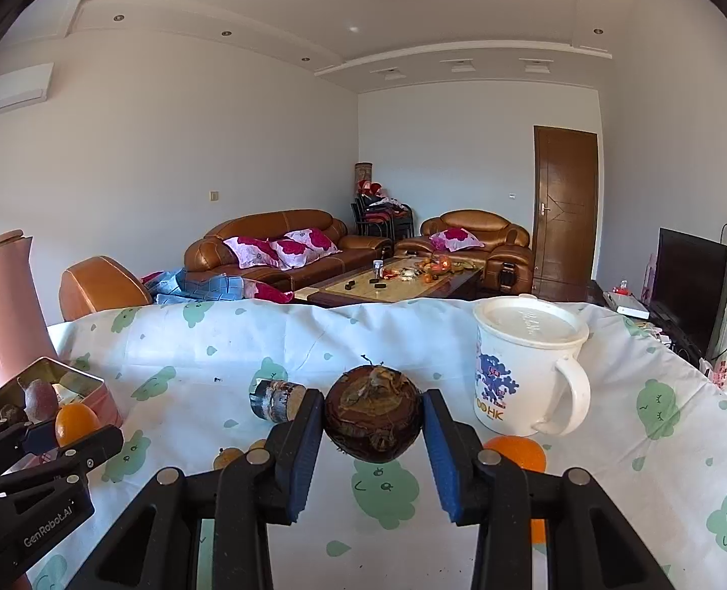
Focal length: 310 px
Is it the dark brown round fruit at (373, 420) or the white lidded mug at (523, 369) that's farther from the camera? the white lidded mug
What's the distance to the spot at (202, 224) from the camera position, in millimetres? 2565 mm
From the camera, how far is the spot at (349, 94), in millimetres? 4072 mm
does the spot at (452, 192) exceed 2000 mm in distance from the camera yes
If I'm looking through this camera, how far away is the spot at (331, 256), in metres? 3.037 m
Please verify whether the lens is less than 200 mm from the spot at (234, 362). no
